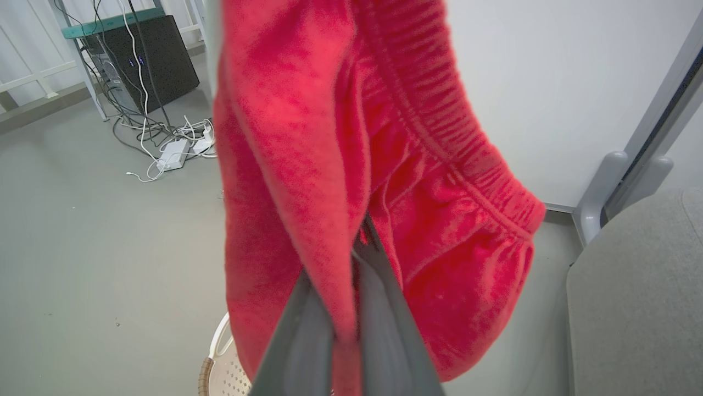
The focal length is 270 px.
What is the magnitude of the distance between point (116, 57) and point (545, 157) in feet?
6.101

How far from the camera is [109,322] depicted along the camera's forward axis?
0.596 m

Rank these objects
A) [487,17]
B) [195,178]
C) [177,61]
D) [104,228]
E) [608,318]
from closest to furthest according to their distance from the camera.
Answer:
[608,318], [487,17], [104,228], [195,178], [177,61]

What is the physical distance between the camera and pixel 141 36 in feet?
4.615

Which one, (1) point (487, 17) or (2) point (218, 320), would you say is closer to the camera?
(1) point (487, 17)

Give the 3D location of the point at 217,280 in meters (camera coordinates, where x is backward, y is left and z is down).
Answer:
(-0.652, 0.322, 0.206)

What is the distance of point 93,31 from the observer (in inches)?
46.38

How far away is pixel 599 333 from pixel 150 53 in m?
2.207

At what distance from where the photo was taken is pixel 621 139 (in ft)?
1.631

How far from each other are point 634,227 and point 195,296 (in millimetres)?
811

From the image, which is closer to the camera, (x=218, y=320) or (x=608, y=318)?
(x=608, y=318)

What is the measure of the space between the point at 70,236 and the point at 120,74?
955mm

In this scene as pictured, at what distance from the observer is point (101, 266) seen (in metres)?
0.727

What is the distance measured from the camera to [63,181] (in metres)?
1.103

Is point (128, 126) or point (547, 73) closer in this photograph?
point (547, 73)

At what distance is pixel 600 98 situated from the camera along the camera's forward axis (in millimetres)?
469

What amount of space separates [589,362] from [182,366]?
2.196ft

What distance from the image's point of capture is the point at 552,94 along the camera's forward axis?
49.6 centimetres

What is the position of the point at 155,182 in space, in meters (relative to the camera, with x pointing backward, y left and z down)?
(-1.007, 0.738, -0.050)

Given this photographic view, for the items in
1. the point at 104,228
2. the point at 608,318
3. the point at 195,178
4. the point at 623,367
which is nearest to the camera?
the point at 623,367

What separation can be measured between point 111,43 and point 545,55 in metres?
1.786

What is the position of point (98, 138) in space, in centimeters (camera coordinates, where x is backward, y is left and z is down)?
(-139.4, 134.7, -31.1)

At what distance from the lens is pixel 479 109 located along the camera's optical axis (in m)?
0.564
